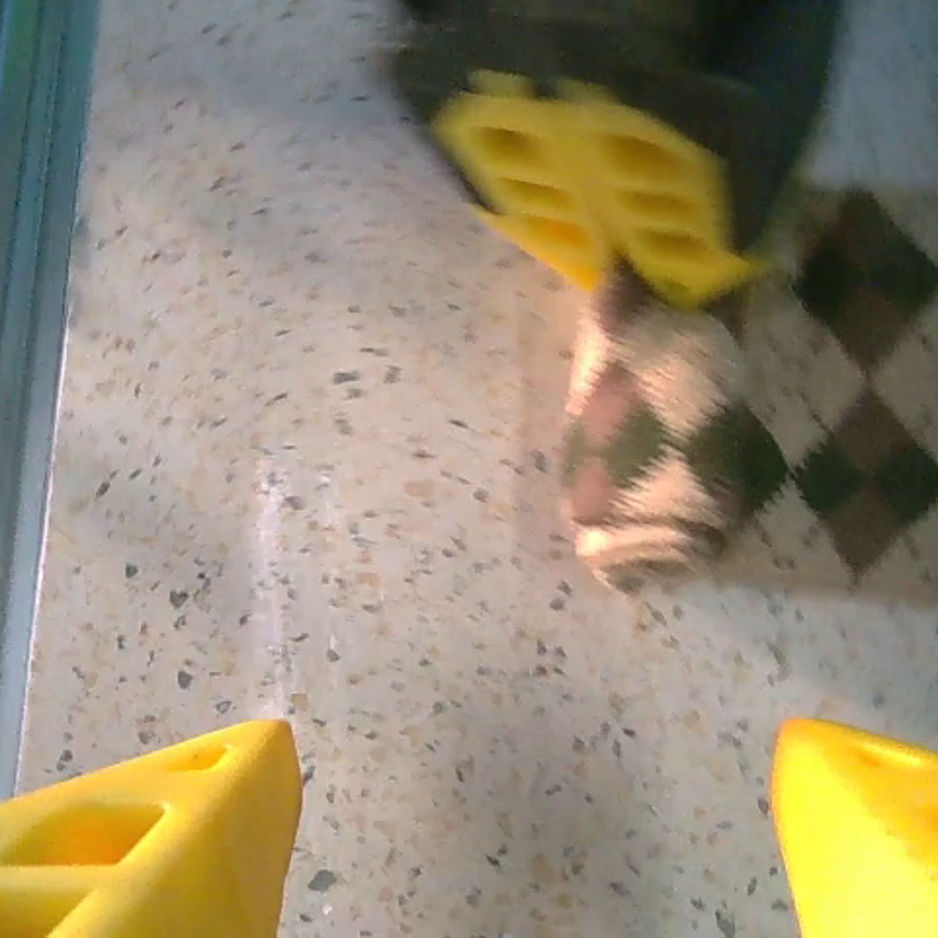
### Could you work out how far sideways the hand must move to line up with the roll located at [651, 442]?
0.019 m to the right

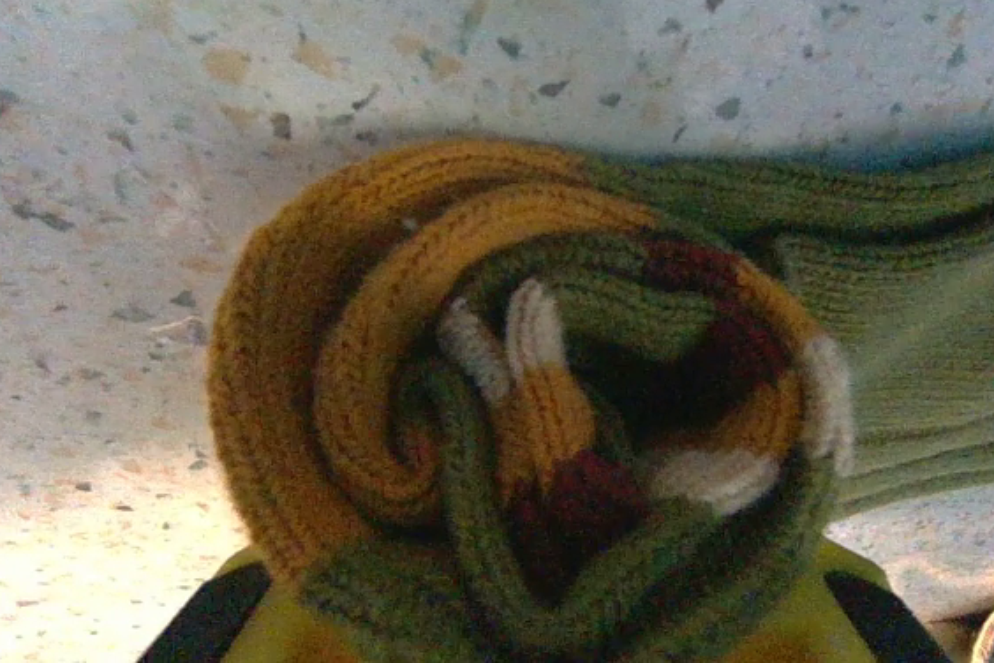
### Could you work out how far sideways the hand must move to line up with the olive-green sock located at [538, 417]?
0.001 m to the left

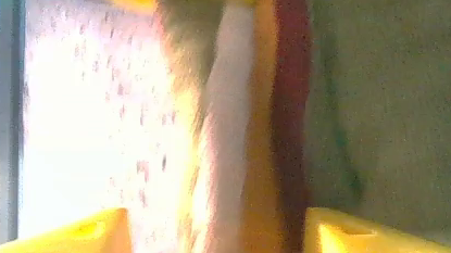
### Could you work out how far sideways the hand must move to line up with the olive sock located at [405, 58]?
0.048 m to the right

